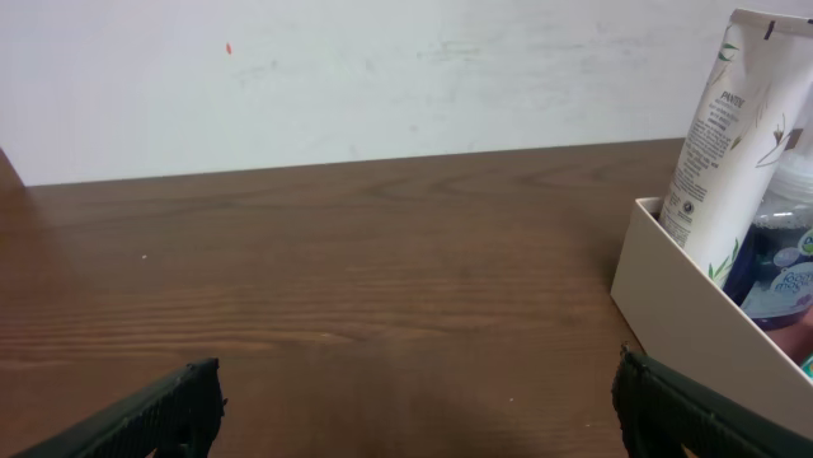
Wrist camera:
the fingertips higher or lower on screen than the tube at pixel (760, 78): lower
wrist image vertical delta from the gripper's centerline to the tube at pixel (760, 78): 50 millimetres up
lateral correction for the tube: right
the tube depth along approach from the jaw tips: 151 millimetres
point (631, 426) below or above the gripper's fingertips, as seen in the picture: below
